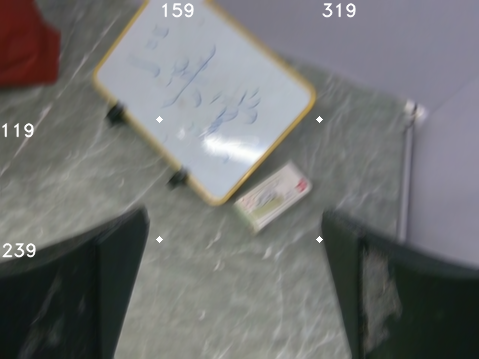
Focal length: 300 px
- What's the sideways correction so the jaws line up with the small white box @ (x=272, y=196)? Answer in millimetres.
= right: 43
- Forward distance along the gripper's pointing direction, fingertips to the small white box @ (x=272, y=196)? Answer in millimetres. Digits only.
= 171
